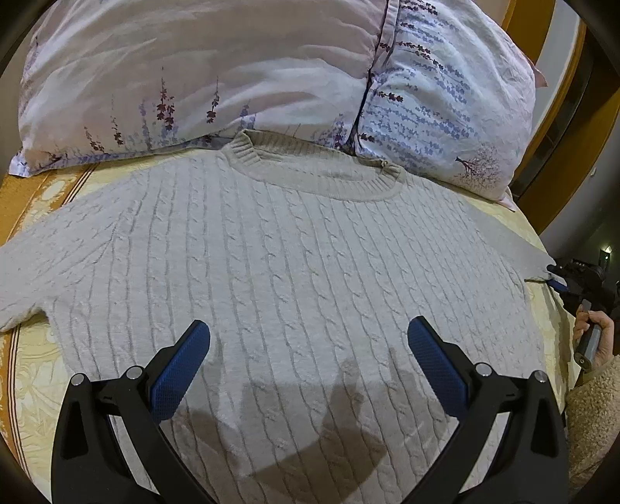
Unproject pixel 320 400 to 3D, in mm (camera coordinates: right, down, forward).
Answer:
(7, 85, 119)

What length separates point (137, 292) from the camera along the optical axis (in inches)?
4.78

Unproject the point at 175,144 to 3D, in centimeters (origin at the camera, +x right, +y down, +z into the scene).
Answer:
(-15.2, -12.2, 22.3)

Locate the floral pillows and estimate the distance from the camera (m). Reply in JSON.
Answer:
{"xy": [233, 70], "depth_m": 0.181}

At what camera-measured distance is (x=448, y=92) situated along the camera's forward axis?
0.223 meters

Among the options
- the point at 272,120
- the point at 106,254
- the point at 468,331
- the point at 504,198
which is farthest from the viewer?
the point at 504,198

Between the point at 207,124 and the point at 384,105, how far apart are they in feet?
0.694

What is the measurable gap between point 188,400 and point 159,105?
25.3 cm

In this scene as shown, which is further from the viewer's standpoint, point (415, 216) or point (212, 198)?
point (415, 216)

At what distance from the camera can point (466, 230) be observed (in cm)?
26.9

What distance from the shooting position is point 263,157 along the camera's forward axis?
0.242m

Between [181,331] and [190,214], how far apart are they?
0.310 ft

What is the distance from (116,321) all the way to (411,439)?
0.200 m

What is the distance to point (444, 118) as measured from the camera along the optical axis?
0.247 m

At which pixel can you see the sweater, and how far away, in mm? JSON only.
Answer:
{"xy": [295, 264], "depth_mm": 173}

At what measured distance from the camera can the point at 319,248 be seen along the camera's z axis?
7.41 inches

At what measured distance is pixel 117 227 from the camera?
0.139 meters

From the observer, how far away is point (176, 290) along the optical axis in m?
0.134

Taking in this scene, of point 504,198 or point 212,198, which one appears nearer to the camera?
point 212,198

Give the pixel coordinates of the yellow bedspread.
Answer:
(35, 361)
